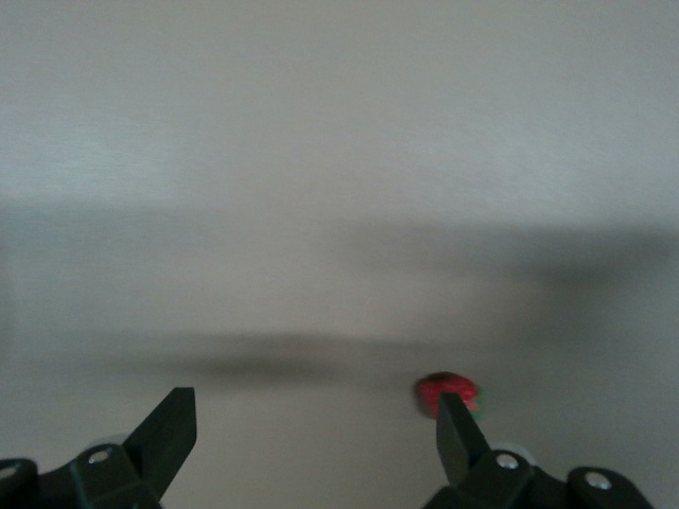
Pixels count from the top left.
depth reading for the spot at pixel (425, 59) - 228 millimetres.
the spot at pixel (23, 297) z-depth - 226 millimetres.
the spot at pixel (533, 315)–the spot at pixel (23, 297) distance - 295 millimetres.
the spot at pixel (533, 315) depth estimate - 252 millimetres.
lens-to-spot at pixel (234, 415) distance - 244 millimetres.
